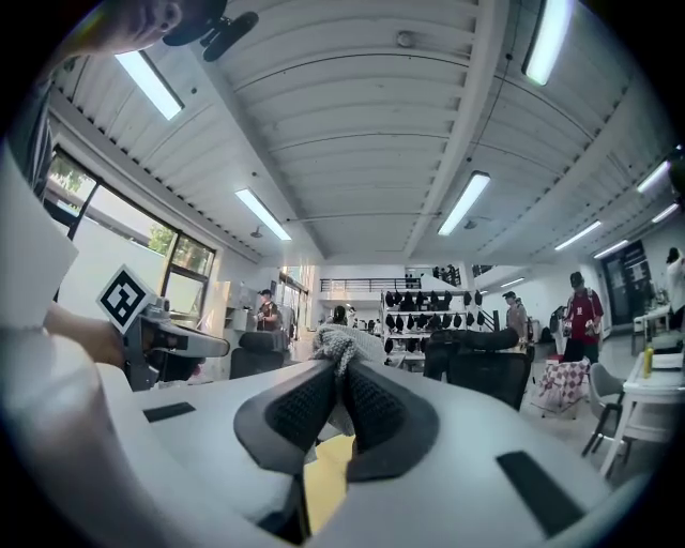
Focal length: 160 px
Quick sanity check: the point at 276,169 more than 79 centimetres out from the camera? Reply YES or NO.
YES
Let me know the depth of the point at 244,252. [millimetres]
The camera is 3486 millimetres from the point at 244,252.
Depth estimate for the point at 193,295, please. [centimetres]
That's 249.8 centimetres.
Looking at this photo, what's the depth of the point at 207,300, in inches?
Close to 104.1 inches.
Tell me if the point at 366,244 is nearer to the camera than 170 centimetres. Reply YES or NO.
NO
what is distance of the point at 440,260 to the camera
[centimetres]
About 345.6 centimetres from the camera.
